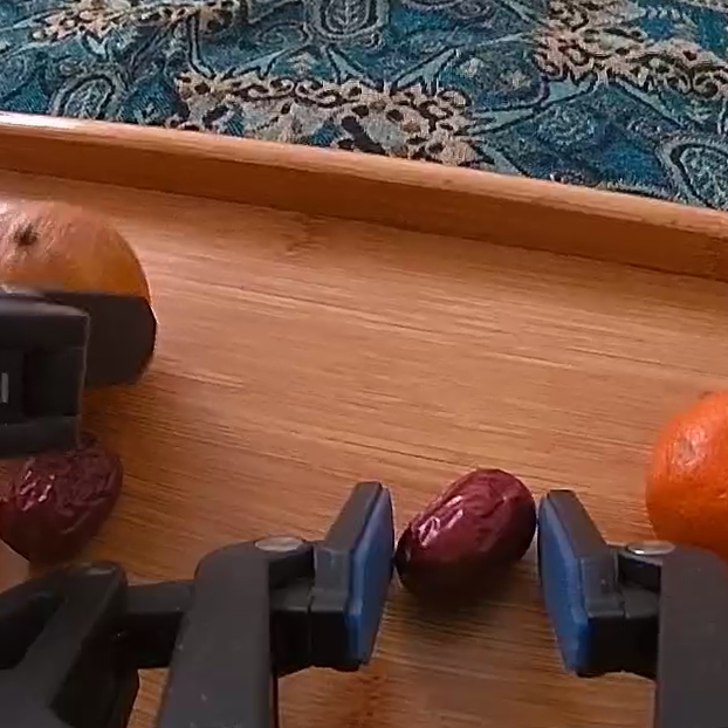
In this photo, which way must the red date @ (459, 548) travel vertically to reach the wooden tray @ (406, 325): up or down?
up
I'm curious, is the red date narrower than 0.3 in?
No.
